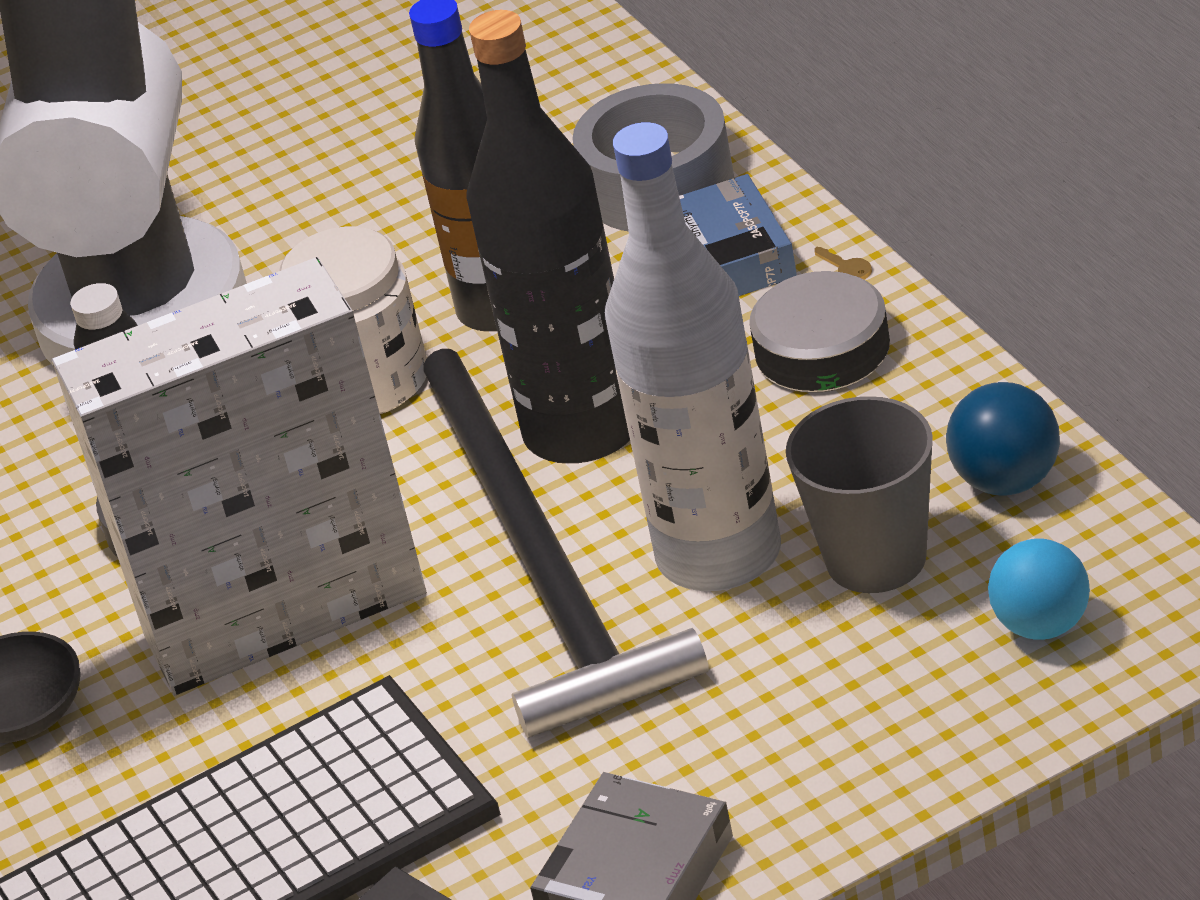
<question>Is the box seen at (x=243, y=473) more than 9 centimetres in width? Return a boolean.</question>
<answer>true</answer>
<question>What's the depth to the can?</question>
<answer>222 centimetres</answer>
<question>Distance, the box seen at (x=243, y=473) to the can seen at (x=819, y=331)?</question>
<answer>39 centimetres</answer>
